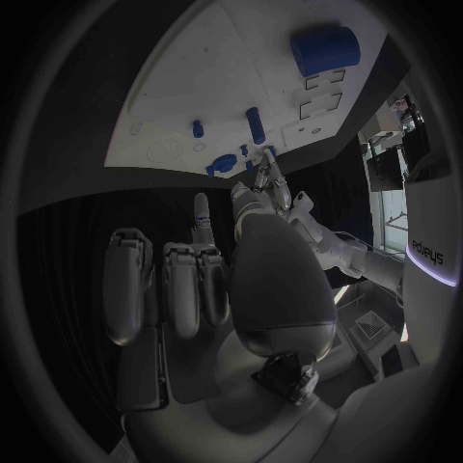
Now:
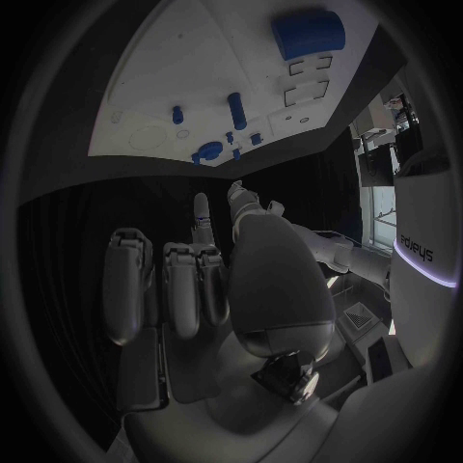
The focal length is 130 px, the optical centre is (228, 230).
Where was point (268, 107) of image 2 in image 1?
[282, 120]
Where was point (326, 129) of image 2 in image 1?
[336, 138]
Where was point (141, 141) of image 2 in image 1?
[158, 153]
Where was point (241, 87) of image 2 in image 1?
[259, 101]
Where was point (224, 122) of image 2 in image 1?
[240, 135]
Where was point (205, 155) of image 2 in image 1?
[220, 168]
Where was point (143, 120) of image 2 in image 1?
[161, 133]
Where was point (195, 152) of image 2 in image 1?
[209, 165]
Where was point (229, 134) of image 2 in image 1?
[243, 147]
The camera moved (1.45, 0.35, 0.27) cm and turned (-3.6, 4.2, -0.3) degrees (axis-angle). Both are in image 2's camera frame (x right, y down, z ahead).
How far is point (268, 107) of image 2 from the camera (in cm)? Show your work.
Same point in image 1: (282, 120)
Lens distortion: too large to triangulate
Depth by eye ~ 18.4 cm
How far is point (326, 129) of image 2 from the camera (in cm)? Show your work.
Same point in image 1: (336, 138)
Lens distortion: too large to triangulate
Depth by eye ~ 29.0 cm
